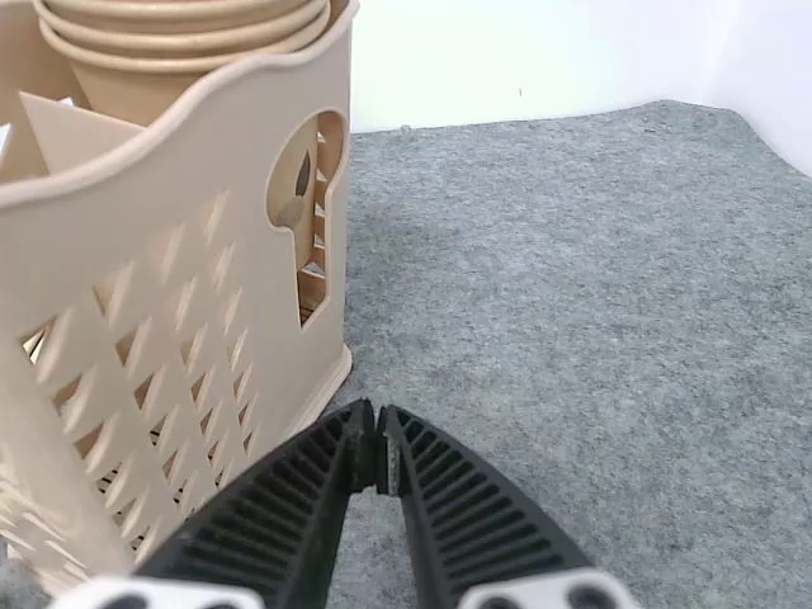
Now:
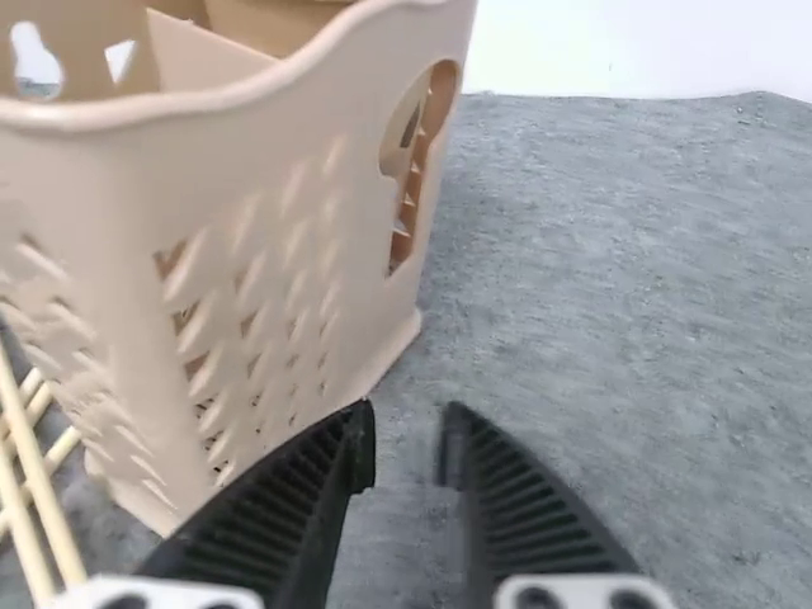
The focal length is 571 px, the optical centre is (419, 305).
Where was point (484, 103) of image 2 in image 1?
[402, 138]
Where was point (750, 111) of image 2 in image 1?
[655, 119]
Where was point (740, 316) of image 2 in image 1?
[659, 313]
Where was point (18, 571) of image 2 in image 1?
out of view
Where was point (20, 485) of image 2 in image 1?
out of view
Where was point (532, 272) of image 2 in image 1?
[460, 295]
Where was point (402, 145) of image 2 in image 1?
[298, 193]
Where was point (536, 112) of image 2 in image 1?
[454, 141]
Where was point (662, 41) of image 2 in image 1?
[564, 62]
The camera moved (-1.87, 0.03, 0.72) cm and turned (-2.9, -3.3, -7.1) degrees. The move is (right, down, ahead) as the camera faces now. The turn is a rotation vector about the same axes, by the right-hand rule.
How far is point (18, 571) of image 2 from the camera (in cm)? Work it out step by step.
In image 1: out of view, so can't triangulate
Depth by eye ~ 17.8 cm
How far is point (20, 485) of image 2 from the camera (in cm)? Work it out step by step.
In image 1: out of view, so can't triangulate
Depth by eye ~ 19.9 cm
